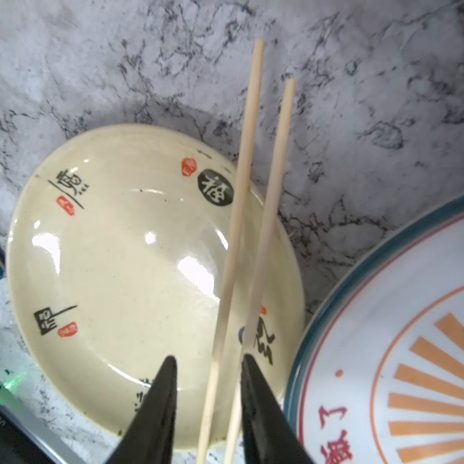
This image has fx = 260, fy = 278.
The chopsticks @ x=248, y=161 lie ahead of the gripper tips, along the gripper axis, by five centimetres.
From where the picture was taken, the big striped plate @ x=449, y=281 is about ten centimetres away.
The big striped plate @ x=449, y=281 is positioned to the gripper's right.
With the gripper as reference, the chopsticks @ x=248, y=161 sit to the right.
